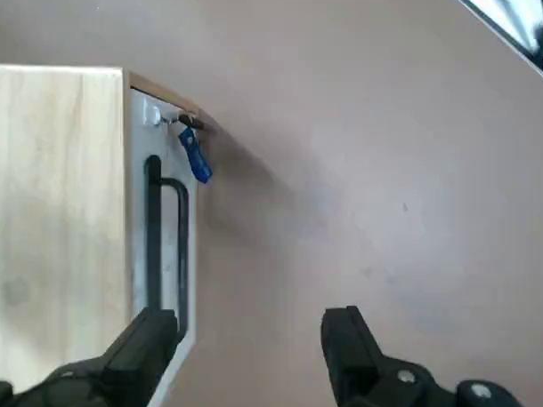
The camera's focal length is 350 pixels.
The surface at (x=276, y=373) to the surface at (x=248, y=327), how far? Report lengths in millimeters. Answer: 80
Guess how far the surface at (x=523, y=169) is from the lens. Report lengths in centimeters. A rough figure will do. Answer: 43
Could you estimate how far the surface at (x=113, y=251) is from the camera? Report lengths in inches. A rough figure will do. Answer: 11
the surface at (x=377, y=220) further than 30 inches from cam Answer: Nope.
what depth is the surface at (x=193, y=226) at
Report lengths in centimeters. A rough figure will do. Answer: 48
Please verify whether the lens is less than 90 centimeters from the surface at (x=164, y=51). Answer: Yep.
